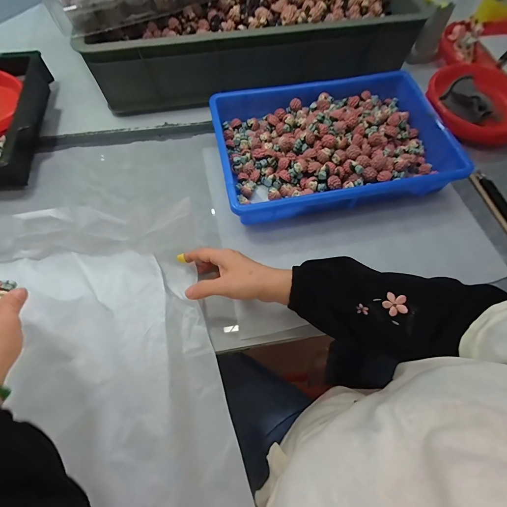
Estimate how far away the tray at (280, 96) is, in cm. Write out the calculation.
Edges: (226, 189), (463, 148)
True size ≈ 39.9 cm
Size in pixels = √((463 - 226)² + (189 - 148)²) = 241 px
Focal length ≈ 270 px
Depth = focal length × true size / size in pixels = 270 × 39.9 / 241 = 44.7 cm
